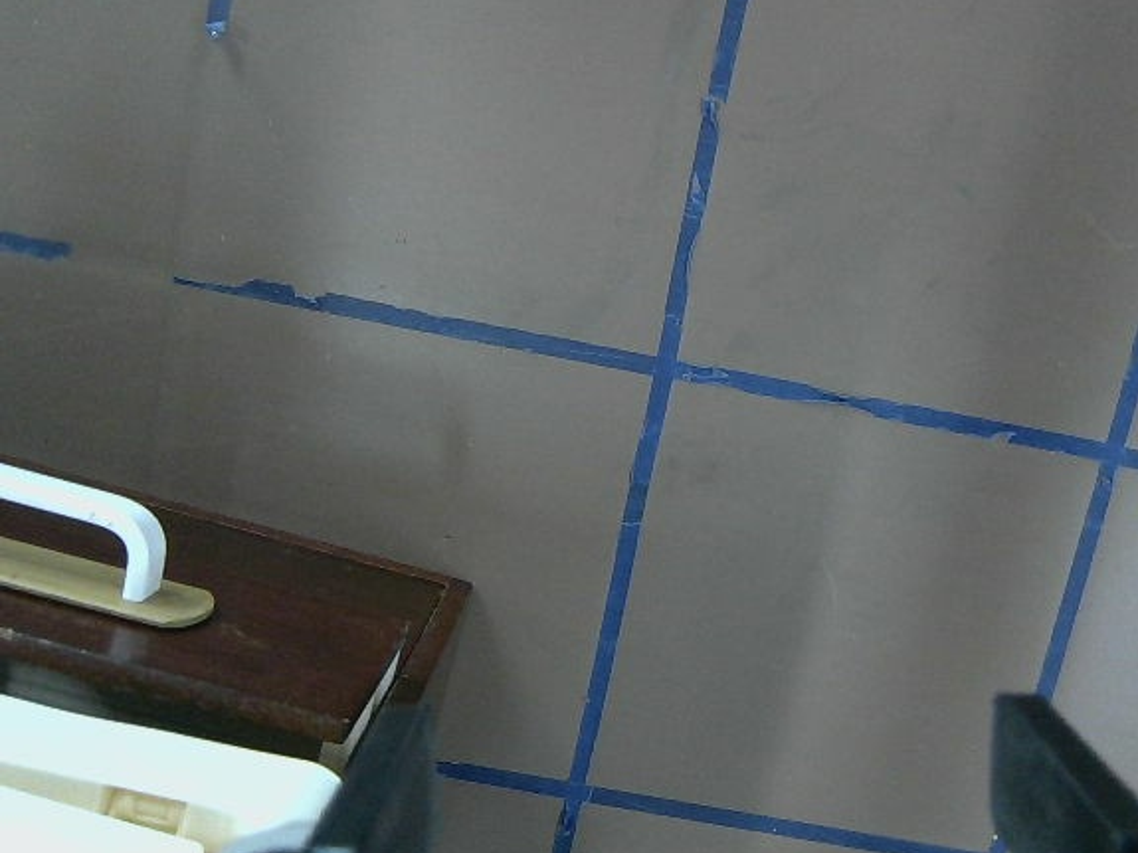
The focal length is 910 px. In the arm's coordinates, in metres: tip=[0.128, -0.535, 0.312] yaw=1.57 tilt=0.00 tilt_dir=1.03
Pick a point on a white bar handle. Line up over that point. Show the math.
White bar handle: at (42, 491)
Spot straight below the gripper: (661, 443)
Offset right in the picture ≈ -0.213 m
Offset up in the picture ≈ 0.013 m (as if seen from straight overhead; perspective puts the point's pixel below the landing spot)
Picture right, in the arm's axes = (cos(yaw), sin(yaw)) = (cos(1.57), sin(1.57)) = (0.001, 1.000)
Picture up, in the arm's axes = (-sin(yaw), cos(yaw)) = (-1.000, 0.001)
Move = offset right · picture right + offset up · picture up = -0.213 · (0.001, 1.000) + 0.013 · (-1.000, 0.001) = (-0.013, -0.213) m
New position = tip + move = (0.128, -0.535) + (-0.013, -0.213) = (0.115, -0.748) m
Length of the move = √((-0.013)² + (-0.213)²) = 0.213 m
Lined up already (within 0.02 m)? 0.213 ≥ 0.02, so no
